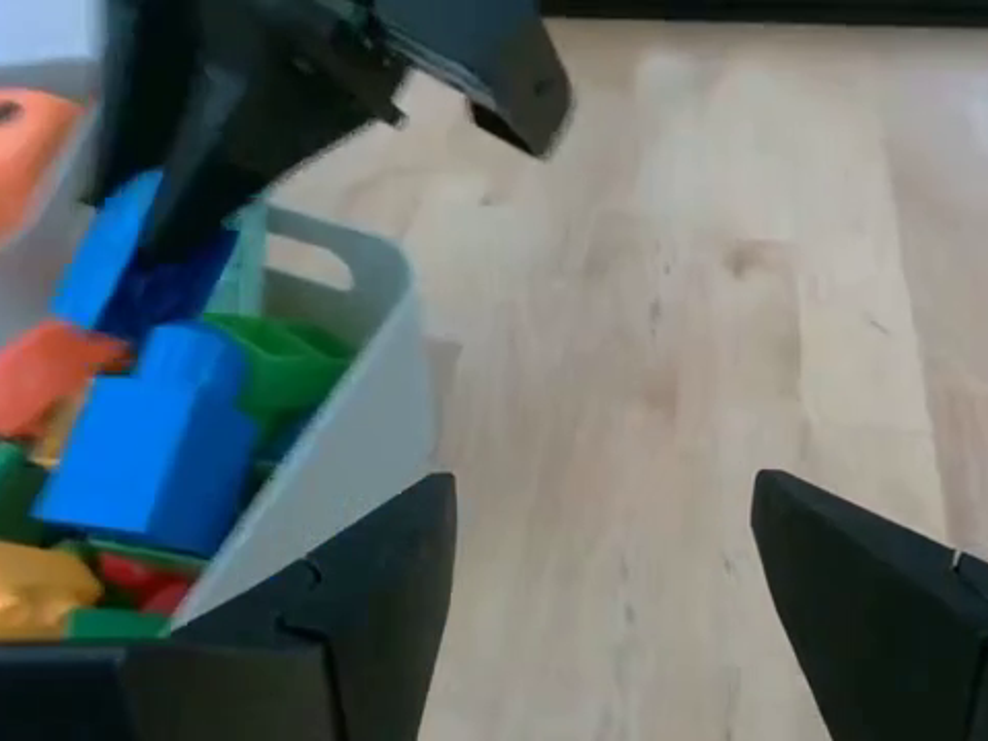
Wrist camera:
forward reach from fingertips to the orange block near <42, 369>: 9.8 cm
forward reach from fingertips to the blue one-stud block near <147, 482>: 4.5 cm
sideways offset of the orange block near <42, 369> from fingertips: left 16.6 cm
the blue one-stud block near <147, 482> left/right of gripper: left
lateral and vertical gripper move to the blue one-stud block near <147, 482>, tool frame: left 10.5 cm / down 2.3 cm
